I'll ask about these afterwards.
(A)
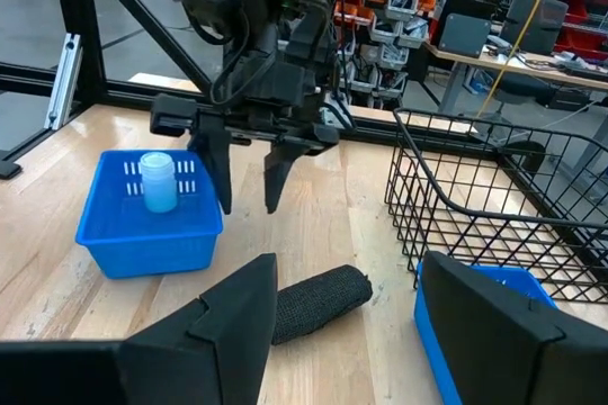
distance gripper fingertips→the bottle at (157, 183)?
about 13.0 inches
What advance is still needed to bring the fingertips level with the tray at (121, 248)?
about 6.6 inches
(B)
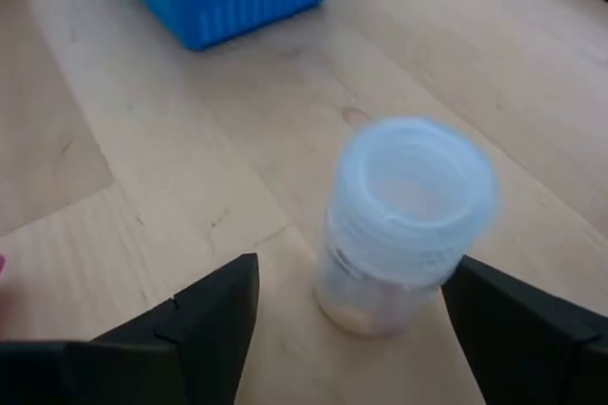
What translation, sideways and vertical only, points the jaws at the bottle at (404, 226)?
0.3 inches to the right; 1.1 inches up
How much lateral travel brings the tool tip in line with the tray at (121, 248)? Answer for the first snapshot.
6.6 inches to the left
